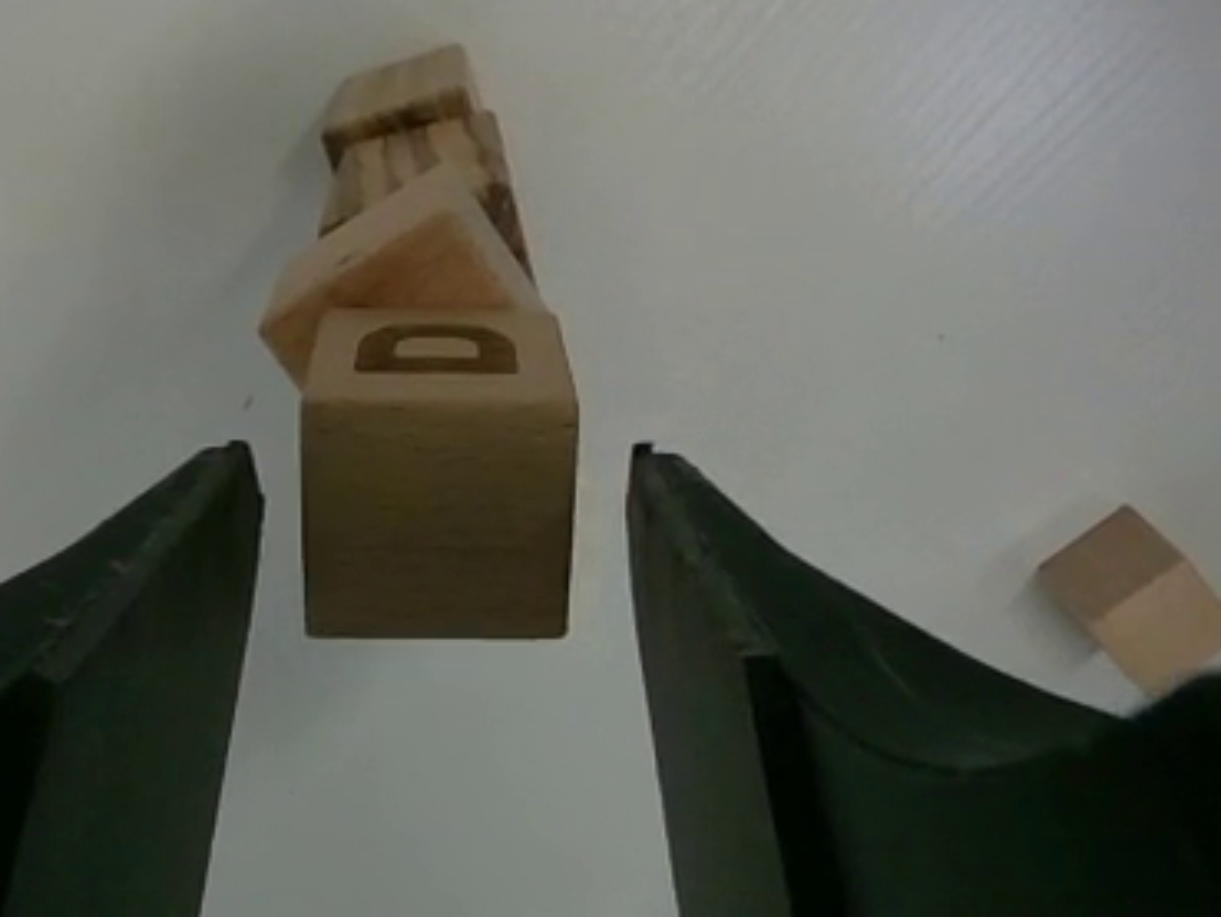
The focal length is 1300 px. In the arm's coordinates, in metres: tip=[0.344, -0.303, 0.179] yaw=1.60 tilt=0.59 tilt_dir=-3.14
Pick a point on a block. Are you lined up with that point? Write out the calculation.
Block: at (435, 415)
Going straight down, the gripper lands at: (436, 470)
Error right in the picture ≈ 0.000 m
Error up in the picture ≈ 0.010 m
Picture right, in the arm's axes = (cos(yaw), sin(yaw)) = (cos(1.60), sin(1.60)) = (-0.029, 1.000)
Picture up, in the arm's axes = (-sin(yaw), cos(yaw)) = (-1.000, -0.029)
Move = error right × picture right + error up × picture up = 0.000 × (-0.029, 1.000) + 0.010 × (-1.000, -0.029) = (-0.010, 0.000) m
Goal = tip + move = (0.344, -0.303) + (-0.010, 0.000) = (0.334, -0.303) m
Length of the move = √((-0.010)² + 0.000²) = 0.010 m
Lined up (within 0.02 m)? 0.010 < 0.02, so yes
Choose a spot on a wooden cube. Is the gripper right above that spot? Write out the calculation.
Wooden cube: at (421, 249)
Going straight down, the gripper lands at: (436, 470)
Error right in the picture ≈ -0.002 m
Error up in the picture ≈ 0.021 m
Picture right, in the arm's axes = (cos(yaw), sin(yaw)) = (cos(1.60), sin(1.60)) = (-0.029, 1.000)
Picture up, in the arm's axes = (-sin(yaw), cos(yaw)) = (-1.000, -0.029)
Move = error right × picture right + error up × picture up = -0.002 × (-0.029, 1.000) + 0.021 × (-1.000, -0.029) = (-0.021, -0.003) m
Goal = tip + move = (0.344, -0.303) + (-0.021, -0.003) = (0.323, -0.306) m
Length of the move = √((-0.021)² + (-0.003)²) = 0.021 m
Lined up (within 0.02 m)? 0.021 ≥ 0.02, so no
